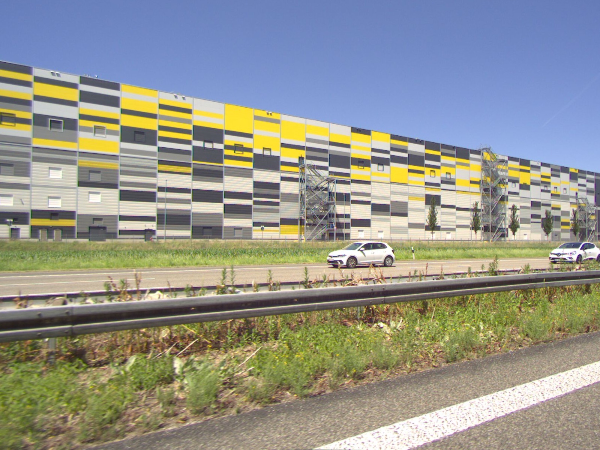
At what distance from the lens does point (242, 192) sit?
8001 cm

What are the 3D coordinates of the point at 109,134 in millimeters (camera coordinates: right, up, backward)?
(-34496, 15888, -69411)

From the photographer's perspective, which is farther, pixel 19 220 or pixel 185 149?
pixel 185 149

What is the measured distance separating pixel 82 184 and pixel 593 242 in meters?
72.9

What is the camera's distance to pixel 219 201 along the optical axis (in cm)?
7796

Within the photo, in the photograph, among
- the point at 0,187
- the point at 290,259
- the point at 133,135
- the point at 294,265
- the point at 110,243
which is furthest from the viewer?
the point at 133,135

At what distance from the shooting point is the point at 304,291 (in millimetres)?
4987

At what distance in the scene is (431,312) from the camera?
20.1 ft

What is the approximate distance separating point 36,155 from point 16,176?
4303 mm

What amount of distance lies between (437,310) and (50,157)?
247 feet

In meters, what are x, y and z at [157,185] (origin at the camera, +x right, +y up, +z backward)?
(-27.34, 7.34, -72.75)

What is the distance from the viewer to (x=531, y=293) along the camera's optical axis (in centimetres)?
698

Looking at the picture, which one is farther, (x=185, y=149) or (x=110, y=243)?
(x=185, y=149)

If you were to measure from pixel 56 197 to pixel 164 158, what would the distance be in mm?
18851

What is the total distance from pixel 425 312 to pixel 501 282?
220 cm

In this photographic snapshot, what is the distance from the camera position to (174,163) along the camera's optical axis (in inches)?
2920

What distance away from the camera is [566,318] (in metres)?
5.65

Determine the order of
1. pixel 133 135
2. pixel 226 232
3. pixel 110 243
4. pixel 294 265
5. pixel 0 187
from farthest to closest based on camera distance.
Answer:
pixel 226 232
pixel 133 135
pixel 0 187
pixel 110 243
pixel 294 265

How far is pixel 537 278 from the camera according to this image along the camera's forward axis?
297 inches

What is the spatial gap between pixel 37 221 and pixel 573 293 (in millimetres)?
75318

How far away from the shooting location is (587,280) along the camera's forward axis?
8.42 meters

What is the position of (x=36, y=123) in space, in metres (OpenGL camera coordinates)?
(-43.98, 16.35, -64.65)

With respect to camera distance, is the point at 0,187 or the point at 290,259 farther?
the point at 0,187
